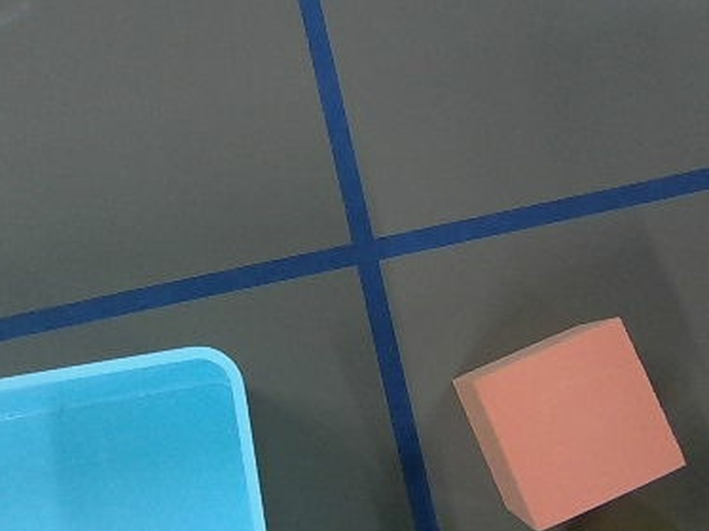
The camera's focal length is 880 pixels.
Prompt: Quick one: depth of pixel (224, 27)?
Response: The distance between the camera and pixel (224, 27) comes out to 0.411 m.

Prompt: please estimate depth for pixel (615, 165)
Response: Along the camera's viewing axis, pixel (615, 165) is 0.410 m out.

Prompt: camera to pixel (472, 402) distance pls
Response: The z-distance from the camera to pixel (472, 402) is 0.365 m.

